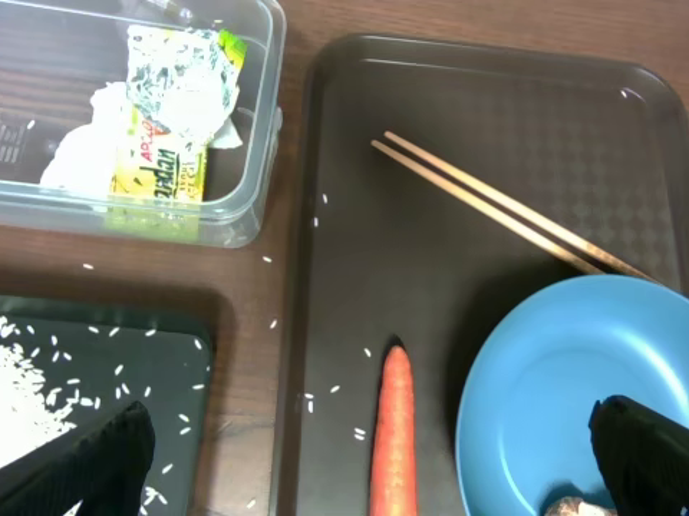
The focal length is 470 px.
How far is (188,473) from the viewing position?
0.280 m

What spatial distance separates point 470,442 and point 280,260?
0.167 meters

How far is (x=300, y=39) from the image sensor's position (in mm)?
366

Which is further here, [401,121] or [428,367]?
[401,121]

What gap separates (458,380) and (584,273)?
122 mm

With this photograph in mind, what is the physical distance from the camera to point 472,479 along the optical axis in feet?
0.880

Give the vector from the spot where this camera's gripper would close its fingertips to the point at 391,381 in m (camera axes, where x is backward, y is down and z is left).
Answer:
(-0.190, 0.042, -0.024)

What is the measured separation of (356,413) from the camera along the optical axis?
0.294 meters

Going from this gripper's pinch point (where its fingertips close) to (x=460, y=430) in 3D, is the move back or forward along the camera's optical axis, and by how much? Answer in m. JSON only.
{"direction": "forward", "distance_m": 0.166}

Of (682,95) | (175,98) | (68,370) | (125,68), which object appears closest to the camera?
(175,98)

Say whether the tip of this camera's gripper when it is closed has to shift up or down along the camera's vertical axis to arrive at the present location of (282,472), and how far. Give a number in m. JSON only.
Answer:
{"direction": "down", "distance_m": 0.095}

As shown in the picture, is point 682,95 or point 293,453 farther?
point 682,95

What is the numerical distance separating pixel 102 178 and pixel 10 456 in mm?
171

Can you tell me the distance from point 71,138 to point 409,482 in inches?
11.65

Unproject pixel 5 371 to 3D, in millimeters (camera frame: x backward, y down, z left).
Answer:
(-290, 68, 203)

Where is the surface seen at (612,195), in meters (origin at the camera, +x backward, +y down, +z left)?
(-0.342, -0.048, -0.205)

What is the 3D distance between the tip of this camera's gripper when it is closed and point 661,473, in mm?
52

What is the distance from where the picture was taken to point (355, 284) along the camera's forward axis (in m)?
0.315

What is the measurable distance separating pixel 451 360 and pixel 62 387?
24.1 centimetres

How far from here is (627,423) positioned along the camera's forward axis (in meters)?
0.081

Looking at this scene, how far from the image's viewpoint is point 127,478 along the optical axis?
0.089 meters

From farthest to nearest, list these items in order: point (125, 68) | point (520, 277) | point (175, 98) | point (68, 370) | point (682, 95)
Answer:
point (682, 95), point (125, 68), point (520, 277), point (68, 370), point (175, 98)

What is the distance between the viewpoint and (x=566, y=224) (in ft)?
1.095

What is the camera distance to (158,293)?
0.310 metres

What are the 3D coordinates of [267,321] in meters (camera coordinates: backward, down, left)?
(-0.309, 0.042, 0.050)

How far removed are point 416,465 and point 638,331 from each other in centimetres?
17.1

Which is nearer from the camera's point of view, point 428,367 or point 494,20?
point 428,367
